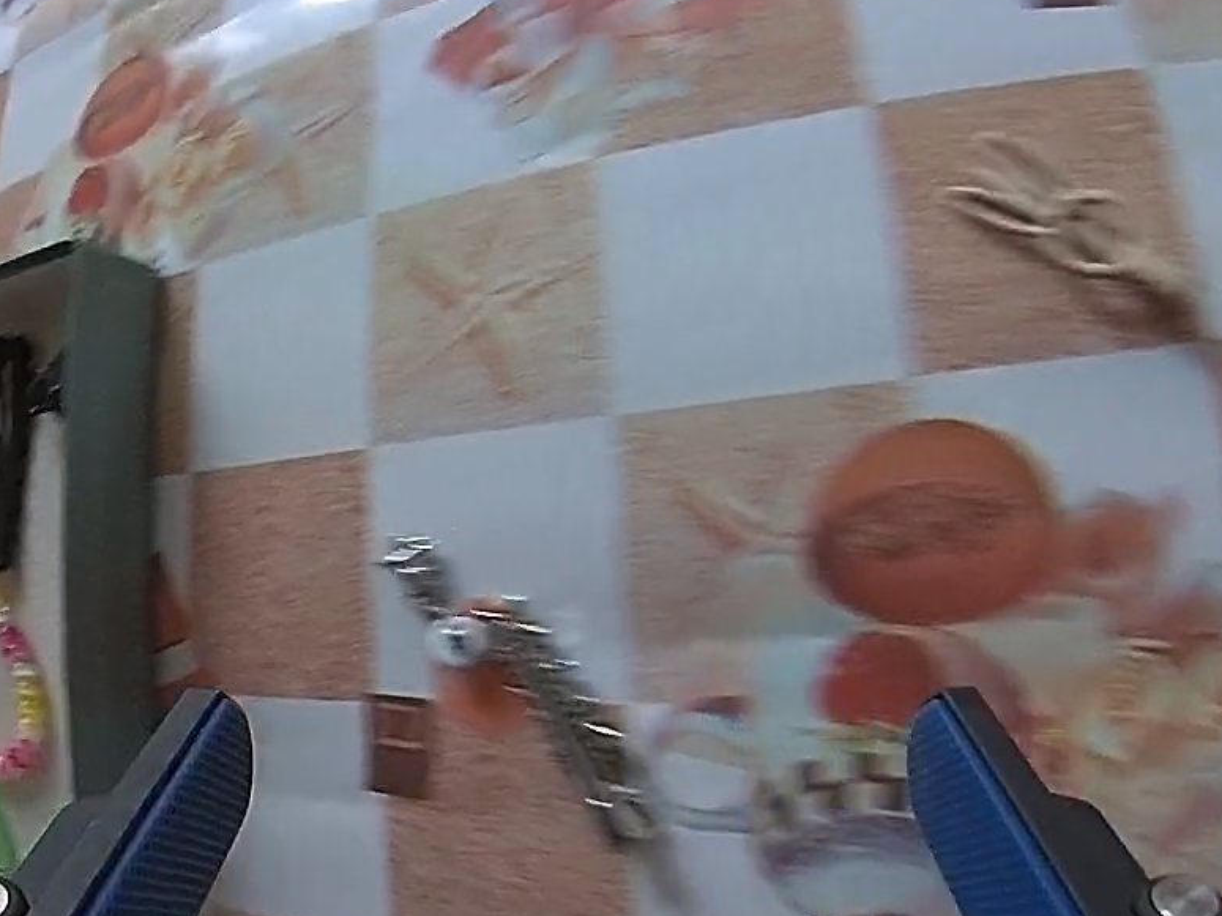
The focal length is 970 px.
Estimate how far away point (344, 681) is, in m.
0.236
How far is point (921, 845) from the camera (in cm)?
17.6
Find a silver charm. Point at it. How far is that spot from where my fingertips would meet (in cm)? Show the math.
Where the fingertips would meet: at (585, 714), depth: about 12.9 cm
Silver charm: at (598, 754), depth: about 20.7 cm
Forward = object depth - fingertip depth = 20.7 - 12.9 = 7.8 cm
Right of the fingertips: about 0.4 cm
Down from the fingertips: about 3.1 cm
Total distance = sqrt(forward^2 + right^2 + down^2) = sqrt(7.8^2 + 0.4^2 + 3.1^2) = 8.4 cm
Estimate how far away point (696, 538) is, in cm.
20.5
